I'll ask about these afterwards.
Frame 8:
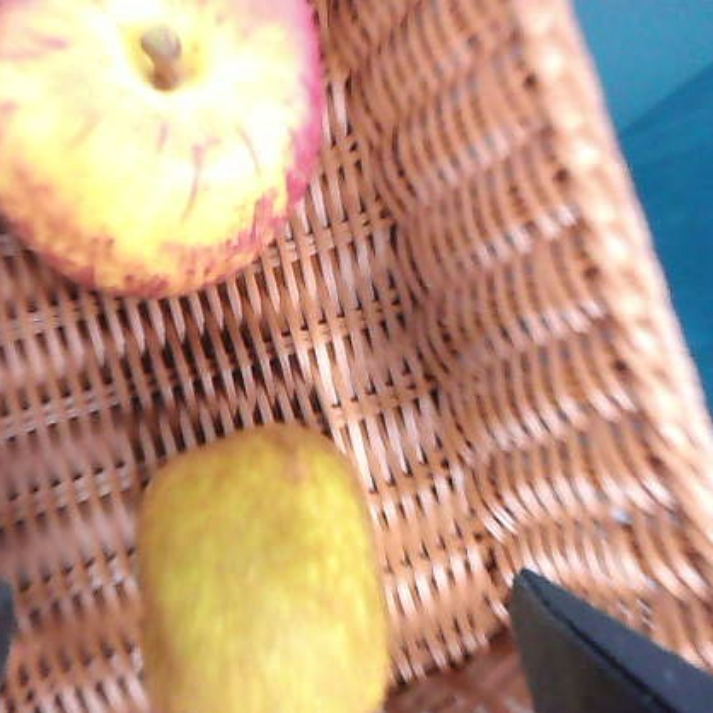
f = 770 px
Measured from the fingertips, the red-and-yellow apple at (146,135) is 8.3cm away.
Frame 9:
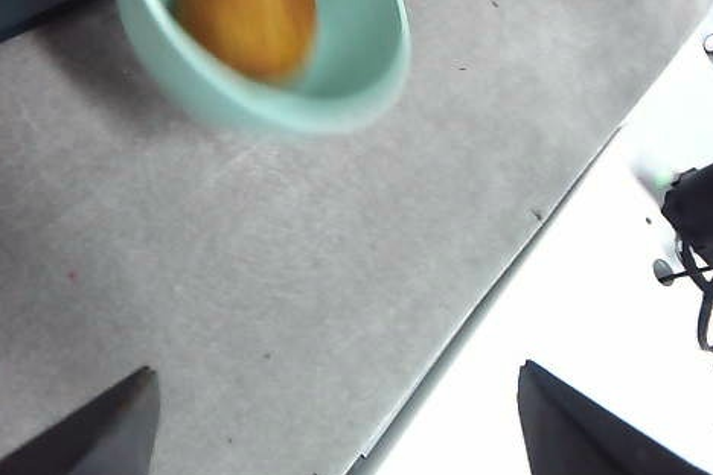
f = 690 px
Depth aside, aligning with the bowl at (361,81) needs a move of 0.9cm to the right and 1.8cm up.
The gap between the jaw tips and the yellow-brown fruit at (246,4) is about 21.5cm.
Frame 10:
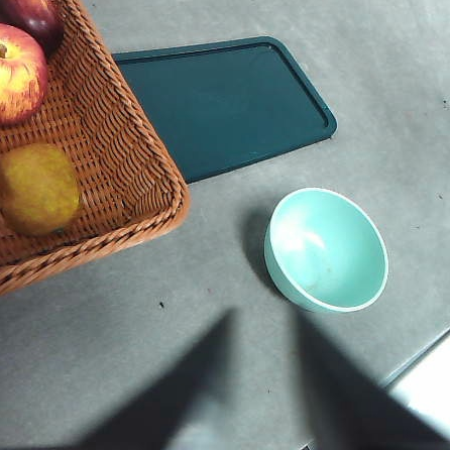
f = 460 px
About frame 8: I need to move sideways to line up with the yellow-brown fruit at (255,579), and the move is 0.3cm to the left.
